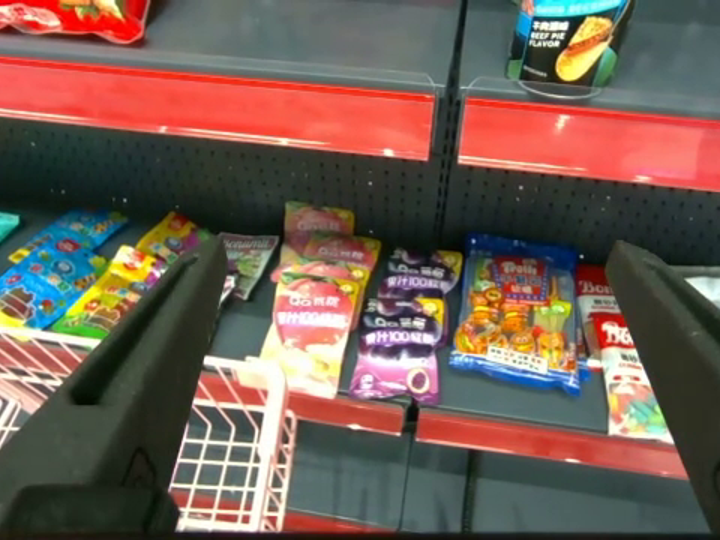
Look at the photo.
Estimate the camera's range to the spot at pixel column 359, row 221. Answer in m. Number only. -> 0.763
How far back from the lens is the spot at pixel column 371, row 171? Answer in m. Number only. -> 0.690
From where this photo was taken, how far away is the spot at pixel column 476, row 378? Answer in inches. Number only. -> 23.7
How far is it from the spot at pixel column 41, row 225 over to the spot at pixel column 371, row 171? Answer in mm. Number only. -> 559
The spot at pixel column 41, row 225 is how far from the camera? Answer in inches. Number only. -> 32.3
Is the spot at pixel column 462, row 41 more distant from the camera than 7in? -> yes
